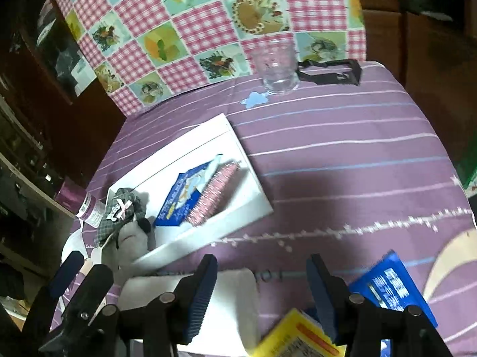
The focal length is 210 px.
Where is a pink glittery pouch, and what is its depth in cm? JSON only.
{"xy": [208, 202], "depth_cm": 20.0}
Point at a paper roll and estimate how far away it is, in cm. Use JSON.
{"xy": [230, 331], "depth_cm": 13.0}
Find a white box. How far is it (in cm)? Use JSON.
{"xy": [154, 177], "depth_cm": 34.6}
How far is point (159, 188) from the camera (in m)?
0.325
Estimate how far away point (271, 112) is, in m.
0.338
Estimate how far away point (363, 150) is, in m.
0.241
